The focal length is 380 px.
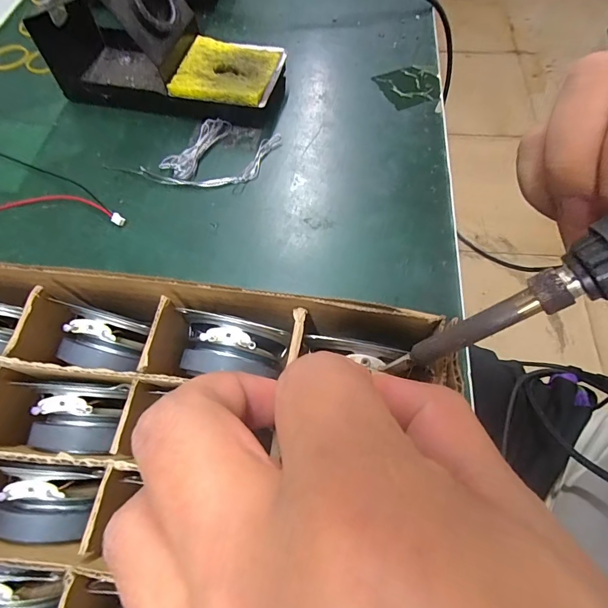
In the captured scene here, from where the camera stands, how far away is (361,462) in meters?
0.07

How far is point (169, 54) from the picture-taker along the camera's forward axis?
0.27 meters

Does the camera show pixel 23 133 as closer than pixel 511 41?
Yes

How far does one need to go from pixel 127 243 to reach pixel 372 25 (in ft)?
0.94

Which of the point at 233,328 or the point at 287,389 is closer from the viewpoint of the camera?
the point at 287,389

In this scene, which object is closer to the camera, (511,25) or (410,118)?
(410,118)

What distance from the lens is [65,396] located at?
5.62 inches

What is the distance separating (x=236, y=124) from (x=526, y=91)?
167.1 cm

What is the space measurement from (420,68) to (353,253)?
189 millimetres

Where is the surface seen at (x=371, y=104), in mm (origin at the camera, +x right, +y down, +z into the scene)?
(51, -150, 290)

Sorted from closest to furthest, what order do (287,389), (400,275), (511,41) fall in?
(287,389) → (400,275) → (511,41)

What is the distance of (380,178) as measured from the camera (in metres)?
0.26

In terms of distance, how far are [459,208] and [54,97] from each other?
1.13 m

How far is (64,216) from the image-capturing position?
0.801 feet

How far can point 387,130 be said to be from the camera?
277 millimetres

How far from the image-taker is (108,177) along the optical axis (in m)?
0.26

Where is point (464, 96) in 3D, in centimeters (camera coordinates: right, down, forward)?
(61.8, -79.8, 147.5)

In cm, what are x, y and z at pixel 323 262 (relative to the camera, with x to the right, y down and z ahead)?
(1.1, -2.4, 22.5)

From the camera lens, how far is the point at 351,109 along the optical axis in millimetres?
285

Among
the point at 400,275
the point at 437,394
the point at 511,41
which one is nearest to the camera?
the point at 437,394

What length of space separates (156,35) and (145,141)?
67 millimetres

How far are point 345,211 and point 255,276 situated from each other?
0.07 m

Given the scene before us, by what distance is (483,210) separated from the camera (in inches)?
46.90
